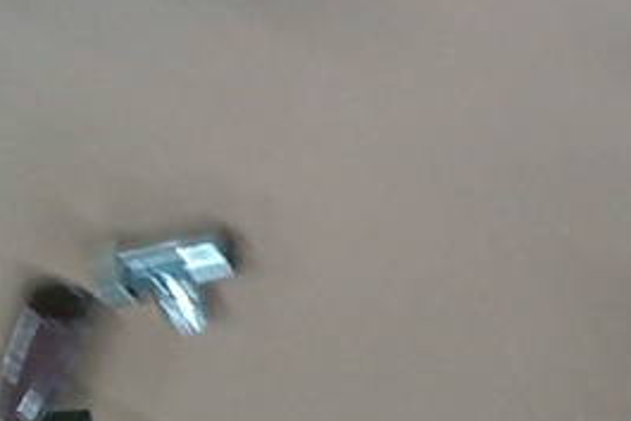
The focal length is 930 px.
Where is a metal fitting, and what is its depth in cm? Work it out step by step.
Location: (170, 272)
Opposite edges: (163, 242), (173, 325)
Span in the image = sqrt((173 - 163)^2 + (325 - 242)^2) = 84 px
Physical span ≈ 3.7 cm
Distance from the camera = focal length * physical span / span in the image = 930 * 3.7 / 84 = 41.0 cm
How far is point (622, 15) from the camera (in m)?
0.345
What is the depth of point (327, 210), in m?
0.384
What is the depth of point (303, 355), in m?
0.405
